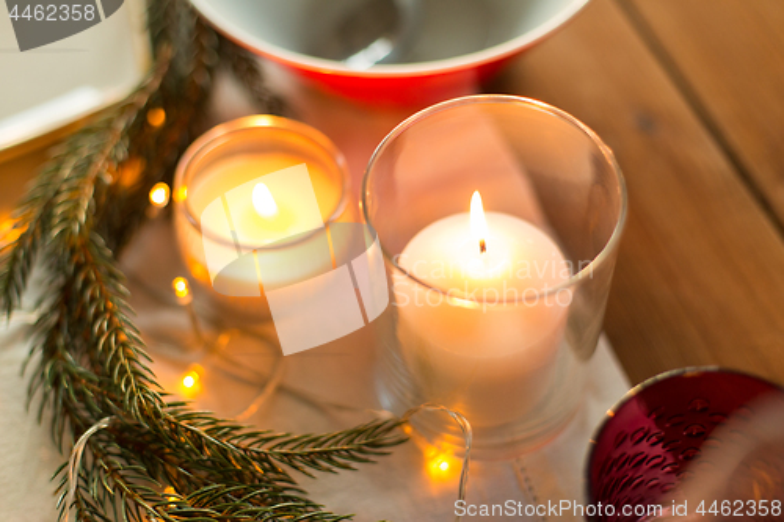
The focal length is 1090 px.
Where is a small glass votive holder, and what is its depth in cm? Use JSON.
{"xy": [494, 265], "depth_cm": 38.1}
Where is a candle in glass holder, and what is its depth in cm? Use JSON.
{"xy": [482, 312], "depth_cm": 33.5}
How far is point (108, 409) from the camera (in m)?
0.369
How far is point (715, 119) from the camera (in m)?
0.458
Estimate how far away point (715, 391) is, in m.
0.335
